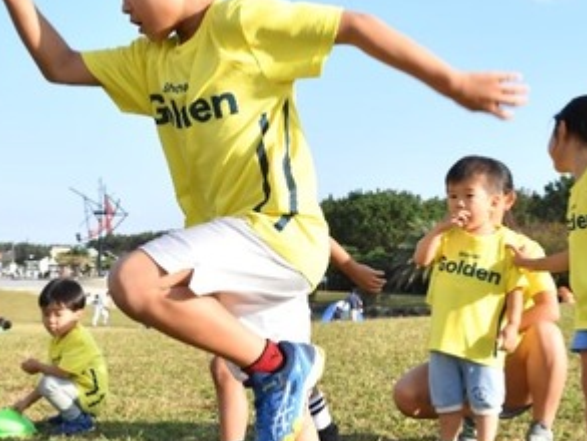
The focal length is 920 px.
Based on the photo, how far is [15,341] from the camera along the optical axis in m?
15.0

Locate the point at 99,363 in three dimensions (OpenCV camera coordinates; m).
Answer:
(-1.26, 0.93, 5.90)

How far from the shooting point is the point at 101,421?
19.6 ft

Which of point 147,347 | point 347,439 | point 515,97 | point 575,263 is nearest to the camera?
point 515,97

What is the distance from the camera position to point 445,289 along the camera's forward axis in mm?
4731

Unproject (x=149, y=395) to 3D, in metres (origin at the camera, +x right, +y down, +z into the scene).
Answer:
(-1.15, 1.40, 7.27)

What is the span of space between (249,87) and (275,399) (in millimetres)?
952

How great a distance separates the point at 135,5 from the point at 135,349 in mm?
10233

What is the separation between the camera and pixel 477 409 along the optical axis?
4.47 meters

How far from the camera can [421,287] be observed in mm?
57067

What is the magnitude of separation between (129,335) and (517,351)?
1315 cm

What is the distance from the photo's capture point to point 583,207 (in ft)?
13.6

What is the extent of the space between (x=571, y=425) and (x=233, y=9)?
3743 millimetres

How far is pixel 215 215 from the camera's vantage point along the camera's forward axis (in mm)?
2967

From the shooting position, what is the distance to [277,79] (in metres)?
2.83

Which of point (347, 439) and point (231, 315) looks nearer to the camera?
point (231, 315)

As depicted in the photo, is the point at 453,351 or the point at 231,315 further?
the point at 453,351

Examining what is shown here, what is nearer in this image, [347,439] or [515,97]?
[515,97]

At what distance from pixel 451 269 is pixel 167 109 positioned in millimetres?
2249

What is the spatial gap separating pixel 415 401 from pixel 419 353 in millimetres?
5498

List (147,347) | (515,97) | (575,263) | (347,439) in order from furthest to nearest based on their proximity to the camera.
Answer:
1. (147,347)
2. (347,439)
3. (575,263)
4. (515,97)

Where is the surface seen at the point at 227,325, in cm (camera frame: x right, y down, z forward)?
(-18, 29, 253)

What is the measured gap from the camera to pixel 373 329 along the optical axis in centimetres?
1590
